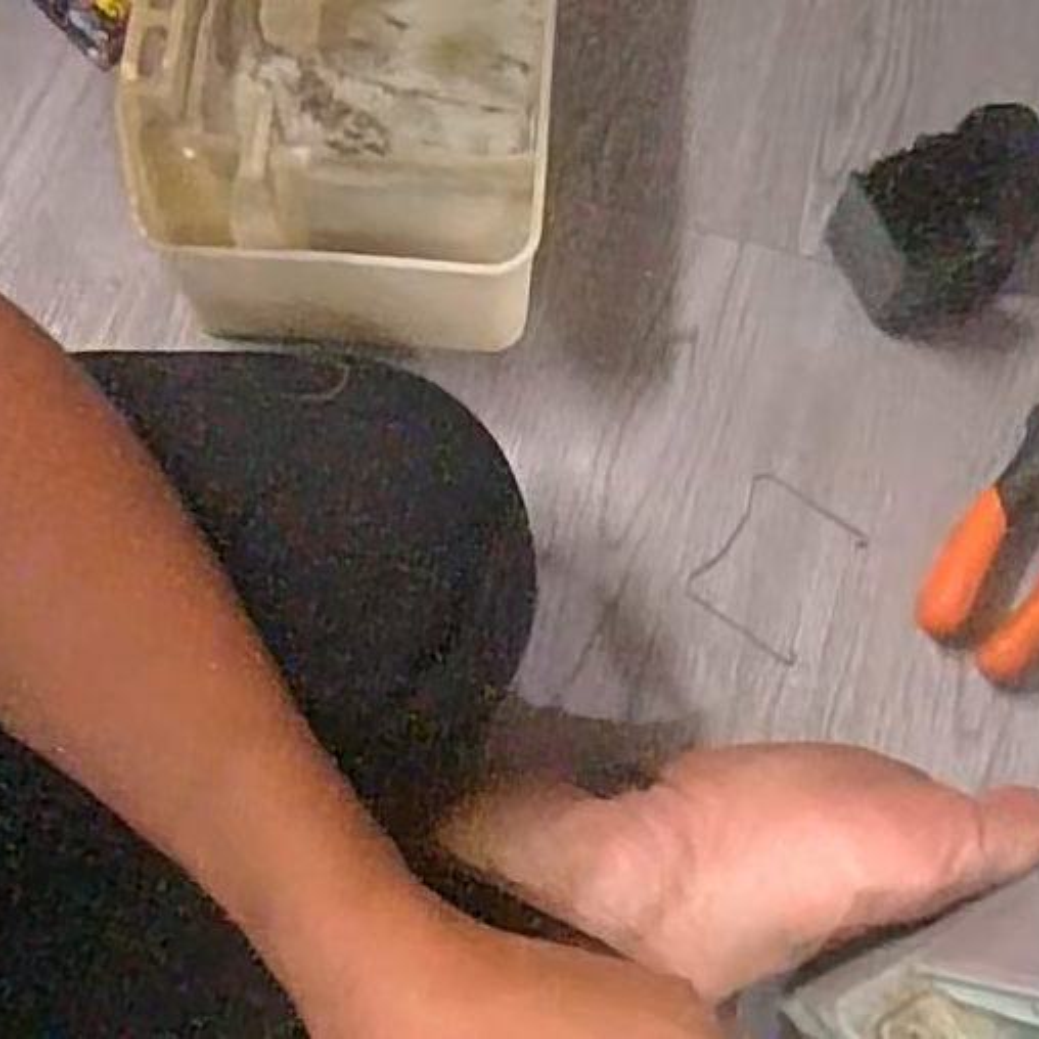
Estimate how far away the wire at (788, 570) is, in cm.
52.4
